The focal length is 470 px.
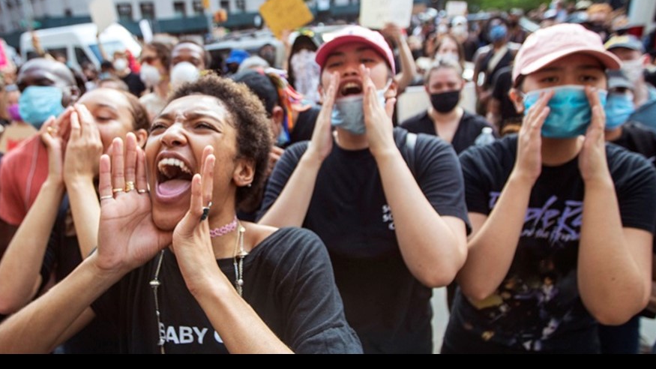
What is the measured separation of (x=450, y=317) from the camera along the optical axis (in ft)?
6.56

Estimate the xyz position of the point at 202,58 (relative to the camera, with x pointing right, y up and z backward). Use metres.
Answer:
(-0.96, 0.97, -3.53)

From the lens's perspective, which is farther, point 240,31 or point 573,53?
point 240,31

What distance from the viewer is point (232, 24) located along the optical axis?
678cm

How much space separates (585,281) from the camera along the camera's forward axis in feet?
5.01

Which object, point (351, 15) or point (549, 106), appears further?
point (351, 15)

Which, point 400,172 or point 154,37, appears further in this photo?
point 154,37

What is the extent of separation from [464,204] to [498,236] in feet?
0.51

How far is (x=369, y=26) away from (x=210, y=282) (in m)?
2.16

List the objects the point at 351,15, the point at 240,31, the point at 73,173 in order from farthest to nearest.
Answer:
the point at 240,31 → the point at 351,15 → the point at 73,173

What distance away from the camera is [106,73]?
7537 mm

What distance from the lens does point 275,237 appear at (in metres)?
1.18

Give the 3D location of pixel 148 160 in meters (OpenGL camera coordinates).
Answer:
(-0.42, 0.06, -1.08)

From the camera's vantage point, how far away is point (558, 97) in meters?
1.63

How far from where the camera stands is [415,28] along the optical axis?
1773 cm

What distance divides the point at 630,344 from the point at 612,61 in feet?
4.52

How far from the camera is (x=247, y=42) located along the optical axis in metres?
7.24

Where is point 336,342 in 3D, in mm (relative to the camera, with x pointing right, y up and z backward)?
(19, -347, -1049)

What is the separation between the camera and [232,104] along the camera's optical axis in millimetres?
1241

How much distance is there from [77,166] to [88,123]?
148 mm

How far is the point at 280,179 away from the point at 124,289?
681 millimetres

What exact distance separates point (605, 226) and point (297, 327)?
3.36 ft

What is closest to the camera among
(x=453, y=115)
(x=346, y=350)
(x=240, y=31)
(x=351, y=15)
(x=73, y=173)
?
(x=346, y=350)
